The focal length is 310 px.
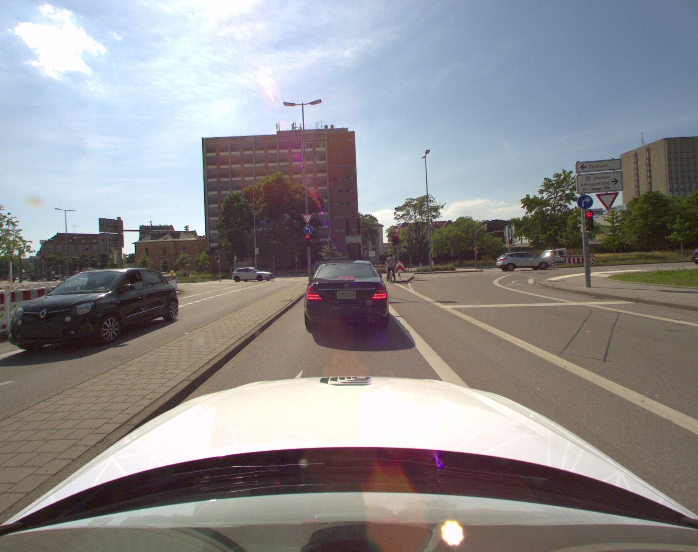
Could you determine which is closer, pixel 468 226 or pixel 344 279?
pixel 344 279

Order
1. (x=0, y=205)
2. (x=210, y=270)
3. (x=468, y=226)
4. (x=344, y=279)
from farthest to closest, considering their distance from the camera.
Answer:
(x=210, y=270) → (x=468, y=226) → (x=0, y=205) → (x=344, y=279)

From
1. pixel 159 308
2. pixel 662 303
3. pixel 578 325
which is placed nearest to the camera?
pixel 578 325

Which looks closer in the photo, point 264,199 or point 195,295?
point 195,295

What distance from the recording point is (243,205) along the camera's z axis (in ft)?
187

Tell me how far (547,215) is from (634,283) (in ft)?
152

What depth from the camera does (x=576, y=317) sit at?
25.9ft

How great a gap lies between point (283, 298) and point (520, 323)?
7.91 meters

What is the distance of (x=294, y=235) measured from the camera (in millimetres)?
70220

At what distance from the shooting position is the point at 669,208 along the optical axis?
5350cm

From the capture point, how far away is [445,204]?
243 ft

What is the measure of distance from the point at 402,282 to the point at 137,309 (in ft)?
50.1

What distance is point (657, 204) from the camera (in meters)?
53.6

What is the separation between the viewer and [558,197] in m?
53.5

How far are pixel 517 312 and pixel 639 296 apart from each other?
5131mm

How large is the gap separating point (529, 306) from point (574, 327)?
288cm

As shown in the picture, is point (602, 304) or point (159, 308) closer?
point (159, 308)

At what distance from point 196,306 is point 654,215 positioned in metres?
71.0

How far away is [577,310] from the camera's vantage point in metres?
8.90

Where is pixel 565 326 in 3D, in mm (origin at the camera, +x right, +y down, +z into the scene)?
(4583, 1058, 6828)

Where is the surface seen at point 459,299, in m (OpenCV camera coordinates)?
(4.02, 0.83, 11.63)

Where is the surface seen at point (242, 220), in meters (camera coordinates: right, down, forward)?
(-19.87, -10.10, 56.32)

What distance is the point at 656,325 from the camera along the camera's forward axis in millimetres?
6812
